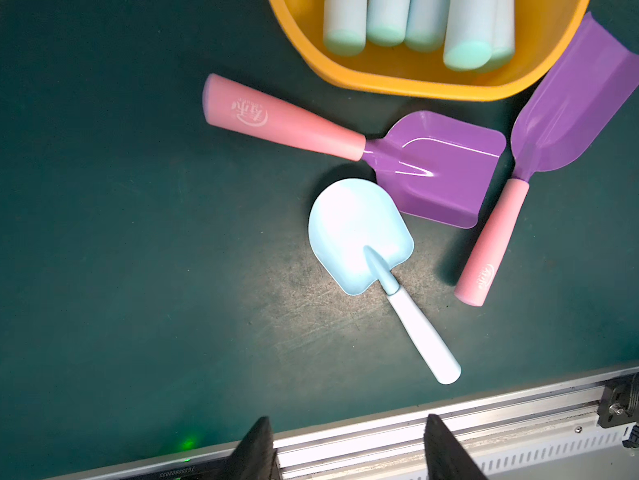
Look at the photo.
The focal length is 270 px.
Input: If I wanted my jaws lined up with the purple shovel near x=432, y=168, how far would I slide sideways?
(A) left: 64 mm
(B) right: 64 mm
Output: (B) right: 64 mm
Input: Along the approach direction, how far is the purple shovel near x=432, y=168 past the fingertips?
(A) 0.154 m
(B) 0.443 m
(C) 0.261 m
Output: (A) 0.154 m
